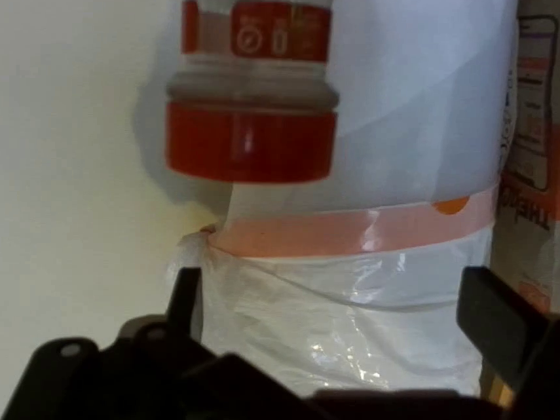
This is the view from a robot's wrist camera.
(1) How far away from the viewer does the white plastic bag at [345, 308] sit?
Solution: 29.6 cm
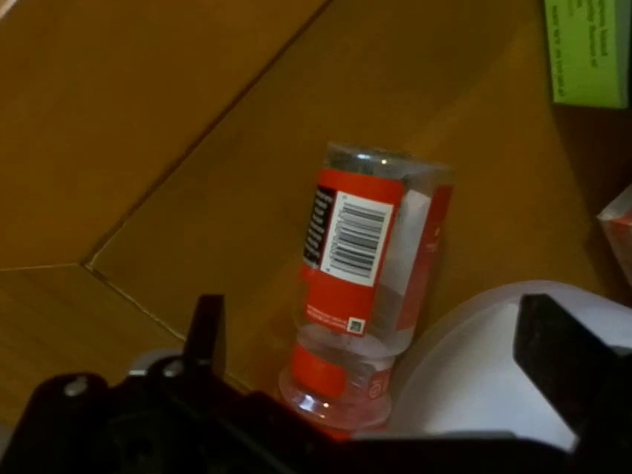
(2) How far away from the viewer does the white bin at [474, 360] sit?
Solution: 24.8 cm
